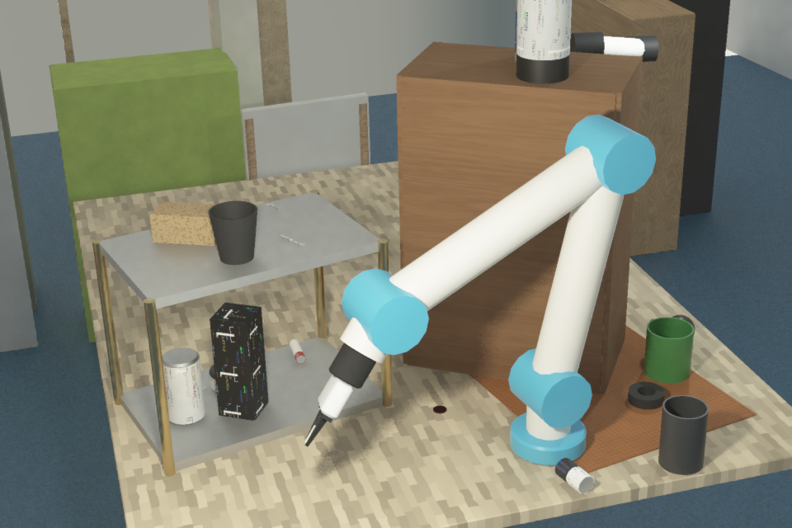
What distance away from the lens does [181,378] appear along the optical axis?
2.17 metres

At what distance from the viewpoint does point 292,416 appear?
2.23m

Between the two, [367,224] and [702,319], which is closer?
[367,224]

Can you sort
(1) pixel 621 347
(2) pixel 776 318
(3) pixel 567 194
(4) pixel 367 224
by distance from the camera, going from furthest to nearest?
(2) pixel 776 318
(4) pixel 367 224
(1) pixel 621 347
(3) pixel 567 194

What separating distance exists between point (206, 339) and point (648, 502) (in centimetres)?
157.2

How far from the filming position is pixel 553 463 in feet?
6.88

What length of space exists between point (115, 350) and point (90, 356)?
2172mm

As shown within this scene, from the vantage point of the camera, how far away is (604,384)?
7.520 feet

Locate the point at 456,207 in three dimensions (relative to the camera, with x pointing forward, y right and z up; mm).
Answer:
(2235, 106, 99)

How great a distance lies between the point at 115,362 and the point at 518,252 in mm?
740

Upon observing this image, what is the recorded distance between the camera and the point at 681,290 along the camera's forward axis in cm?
470.5

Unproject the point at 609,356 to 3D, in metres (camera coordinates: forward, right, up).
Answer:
(2.296, 0.383, -0.167)

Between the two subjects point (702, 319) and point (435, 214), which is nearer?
point (435, 214)

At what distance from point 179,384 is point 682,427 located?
837 mm

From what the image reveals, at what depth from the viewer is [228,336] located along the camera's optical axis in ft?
7.08

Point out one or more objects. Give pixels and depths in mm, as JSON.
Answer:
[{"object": "battery", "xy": [297, 351], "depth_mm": 2398}]

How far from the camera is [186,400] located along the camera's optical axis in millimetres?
2185

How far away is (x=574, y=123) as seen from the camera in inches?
82.65
